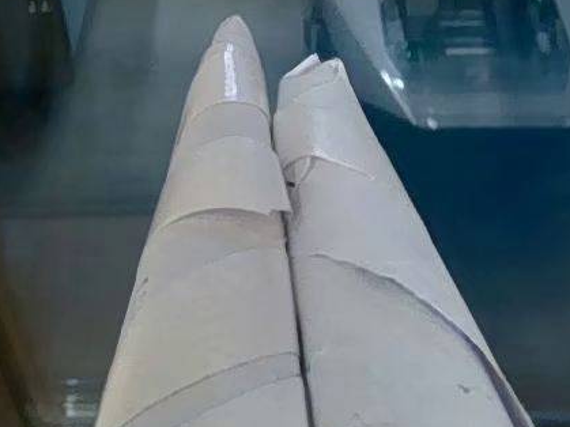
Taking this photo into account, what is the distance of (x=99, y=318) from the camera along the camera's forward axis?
1055mm

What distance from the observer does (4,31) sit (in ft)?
2.43

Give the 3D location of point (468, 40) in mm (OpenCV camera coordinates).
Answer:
(152, -145, 748)

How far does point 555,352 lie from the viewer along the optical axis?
1093mm

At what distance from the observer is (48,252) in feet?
3.16

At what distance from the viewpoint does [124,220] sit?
923 millimetres

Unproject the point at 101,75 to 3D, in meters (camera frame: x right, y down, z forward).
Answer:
(-0.166, -0.124, 0.776)

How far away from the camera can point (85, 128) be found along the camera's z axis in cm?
82.4

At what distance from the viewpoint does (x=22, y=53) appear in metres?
0.76

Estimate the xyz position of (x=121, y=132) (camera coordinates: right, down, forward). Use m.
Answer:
(-0.156, -0.076, 0.825)

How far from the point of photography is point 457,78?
2.559ft

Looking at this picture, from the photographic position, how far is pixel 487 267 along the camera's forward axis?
3.174 feet
